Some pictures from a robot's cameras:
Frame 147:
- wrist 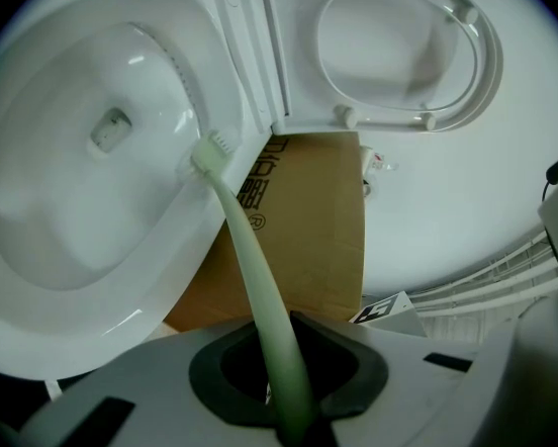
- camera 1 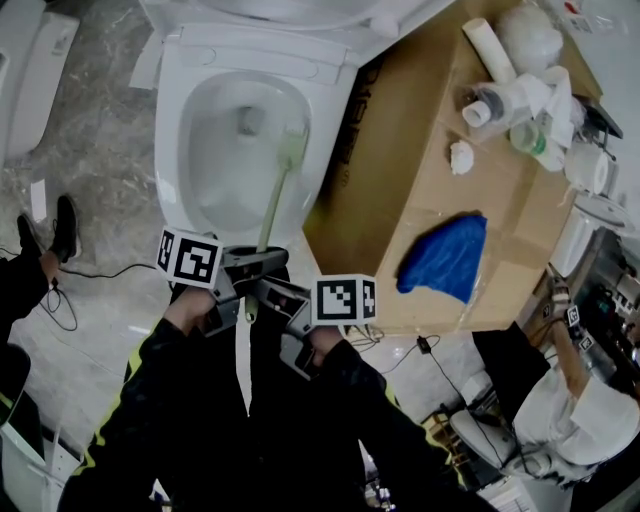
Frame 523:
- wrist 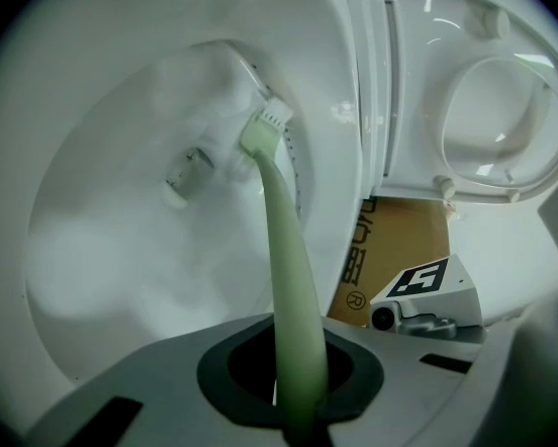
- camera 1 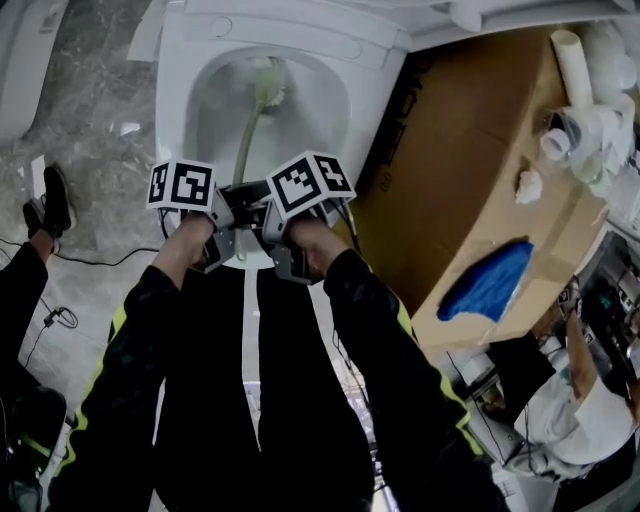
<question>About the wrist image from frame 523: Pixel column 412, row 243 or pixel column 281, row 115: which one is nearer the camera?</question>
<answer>Pixel column 281, row 115</answer>
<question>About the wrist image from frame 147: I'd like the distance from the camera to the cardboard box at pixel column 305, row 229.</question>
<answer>Roughly 256 mm</answer>
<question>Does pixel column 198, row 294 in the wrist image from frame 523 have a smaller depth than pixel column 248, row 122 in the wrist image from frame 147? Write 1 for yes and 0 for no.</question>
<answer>1</answer>
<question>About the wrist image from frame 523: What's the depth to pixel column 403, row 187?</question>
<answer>Roughly 281 mm</answer>
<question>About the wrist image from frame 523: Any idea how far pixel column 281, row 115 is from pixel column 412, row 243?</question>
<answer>Roughly 344 mm</answer>
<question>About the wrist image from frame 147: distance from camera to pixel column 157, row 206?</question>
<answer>Roughly 241 mm</answer>
